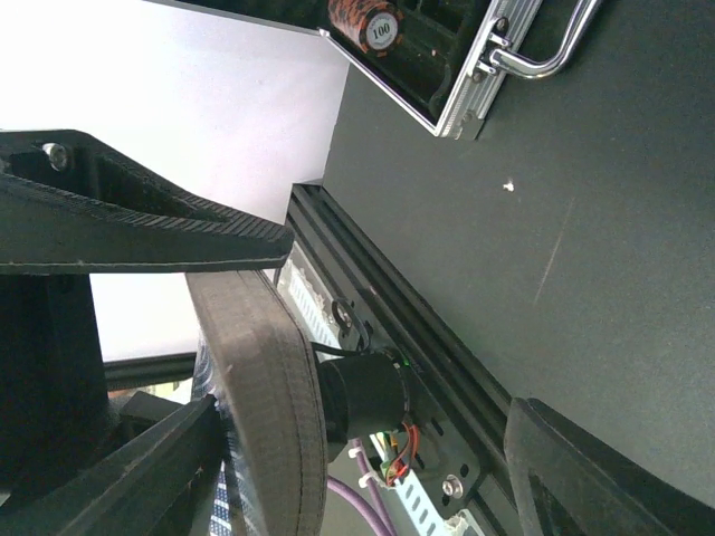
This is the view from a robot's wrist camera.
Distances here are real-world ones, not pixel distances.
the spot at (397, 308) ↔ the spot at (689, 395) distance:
221 mm.
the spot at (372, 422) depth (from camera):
331 mm.
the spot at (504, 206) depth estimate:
271 mm.
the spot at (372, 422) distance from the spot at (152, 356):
428 mm.
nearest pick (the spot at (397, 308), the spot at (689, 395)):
The spot at (689, 395).
